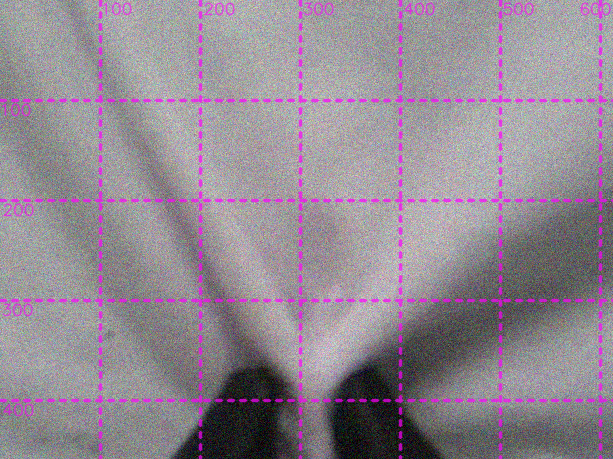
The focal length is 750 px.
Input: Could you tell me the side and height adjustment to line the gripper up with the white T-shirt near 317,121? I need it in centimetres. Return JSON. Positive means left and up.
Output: {"left_cm": -0.1, "up_cm": 4.6}
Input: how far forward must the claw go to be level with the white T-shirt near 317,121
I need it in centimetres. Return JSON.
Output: {"estimate_cm": 1.3}
